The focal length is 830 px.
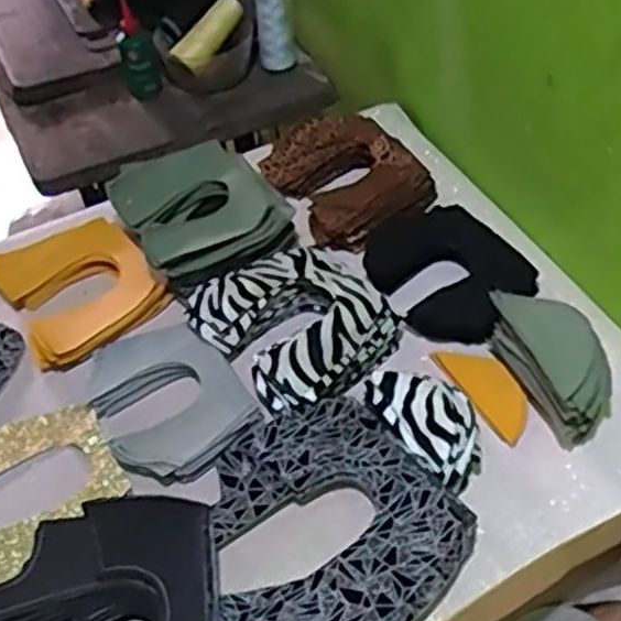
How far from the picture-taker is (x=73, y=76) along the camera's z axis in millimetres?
1093

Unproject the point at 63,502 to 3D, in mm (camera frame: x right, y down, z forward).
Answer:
(-201, 157, 672)

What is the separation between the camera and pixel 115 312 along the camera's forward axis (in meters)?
0.787

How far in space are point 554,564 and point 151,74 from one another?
0.791 metres

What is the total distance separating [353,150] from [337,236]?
0.121 m

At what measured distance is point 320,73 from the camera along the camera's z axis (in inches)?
42.33

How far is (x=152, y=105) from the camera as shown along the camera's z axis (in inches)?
41.52

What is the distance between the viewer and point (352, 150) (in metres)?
0.907

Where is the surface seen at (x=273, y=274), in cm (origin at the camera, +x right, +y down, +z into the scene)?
(-3.4, -3.2, 77.2)

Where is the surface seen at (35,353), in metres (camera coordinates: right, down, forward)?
(-0.254, 0.041, 0.774)

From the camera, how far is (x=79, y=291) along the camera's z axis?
84.1 centimetres

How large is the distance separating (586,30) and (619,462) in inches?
13.51

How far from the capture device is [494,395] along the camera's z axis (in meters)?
0.695

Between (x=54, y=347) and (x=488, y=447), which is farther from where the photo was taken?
(x=54, y=347)

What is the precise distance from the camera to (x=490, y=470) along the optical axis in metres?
0.653

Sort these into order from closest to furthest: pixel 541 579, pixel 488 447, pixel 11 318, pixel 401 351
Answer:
1. pixel 541 579
2. pixel 488 447
3. pixel 401 351
4. pixel 11 318

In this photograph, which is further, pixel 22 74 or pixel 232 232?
pixel 22 74

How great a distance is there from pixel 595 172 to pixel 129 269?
44.3 centimetres

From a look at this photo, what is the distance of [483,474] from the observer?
0.651 m

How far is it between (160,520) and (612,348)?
409 mm

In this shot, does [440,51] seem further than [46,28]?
No

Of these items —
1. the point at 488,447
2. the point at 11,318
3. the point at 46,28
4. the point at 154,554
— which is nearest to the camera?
the point at 154,554

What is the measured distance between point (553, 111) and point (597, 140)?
0.053 m
